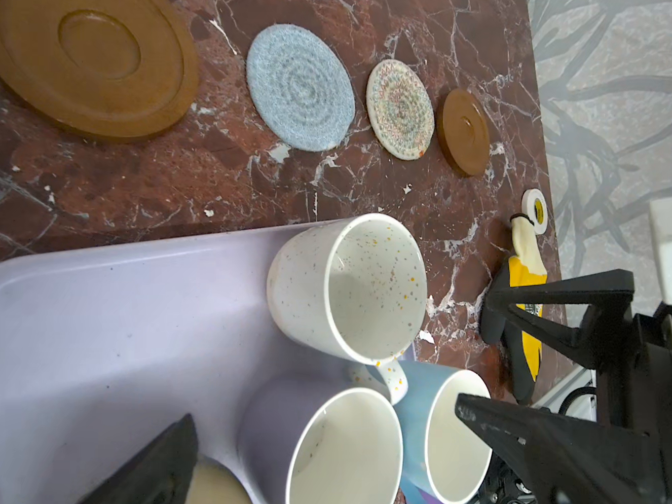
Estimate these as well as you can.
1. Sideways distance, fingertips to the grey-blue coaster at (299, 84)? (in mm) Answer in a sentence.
The off-center distance of the grey-blue coaster at (299, 84) from the gripper centerline is 50 mm left.
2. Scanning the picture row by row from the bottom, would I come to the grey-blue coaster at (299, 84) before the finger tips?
No.
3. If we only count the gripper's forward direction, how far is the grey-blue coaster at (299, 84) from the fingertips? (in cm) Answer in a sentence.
Only counting the approach direction, the grey-blue coaster at (299, 84) is forward of the fingertip plane by 26.8 cm.
